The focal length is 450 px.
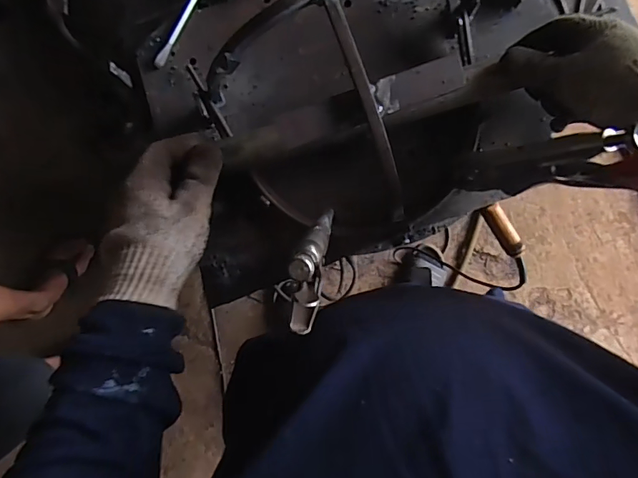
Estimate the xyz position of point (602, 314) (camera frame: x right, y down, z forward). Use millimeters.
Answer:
(788, 210, 1231)

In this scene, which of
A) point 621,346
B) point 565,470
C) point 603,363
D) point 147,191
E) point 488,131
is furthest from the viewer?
point 621,346

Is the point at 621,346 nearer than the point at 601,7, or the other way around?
the point at 601,7

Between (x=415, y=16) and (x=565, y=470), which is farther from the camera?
(x=415, y=16)

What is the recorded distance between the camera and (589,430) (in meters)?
0.21

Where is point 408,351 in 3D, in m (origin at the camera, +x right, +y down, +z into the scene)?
(0.051, 0.063, 0.253)

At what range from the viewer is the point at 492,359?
248 mm

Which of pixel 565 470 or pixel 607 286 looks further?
pixel 607 286

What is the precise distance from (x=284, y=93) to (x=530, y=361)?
314mm

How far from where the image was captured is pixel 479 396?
22.7cm

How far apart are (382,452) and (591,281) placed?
1.26 meters

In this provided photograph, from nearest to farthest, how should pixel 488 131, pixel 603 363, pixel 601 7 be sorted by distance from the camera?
pixel 603 363 → pixel 488 131 → pixel 601 7

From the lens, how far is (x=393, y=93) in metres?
0.33

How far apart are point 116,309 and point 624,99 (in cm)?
37.8

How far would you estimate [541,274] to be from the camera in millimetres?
1234

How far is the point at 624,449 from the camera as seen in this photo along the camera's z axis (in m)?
0.20

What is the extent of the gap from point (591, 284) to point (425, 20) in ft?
3.62

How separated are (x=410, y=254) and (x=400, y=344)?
96.6cm

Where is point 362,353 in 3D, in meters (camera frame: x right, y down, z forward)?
(0.025, 0.065, 0.258)

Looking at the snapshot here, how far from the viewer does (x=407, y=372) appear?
0.24 m

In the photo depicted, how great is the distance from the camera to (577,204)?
124.0 centimetres

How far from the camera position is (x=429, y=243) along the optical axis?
122.8 cm

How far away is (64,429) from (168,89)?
0.30 m
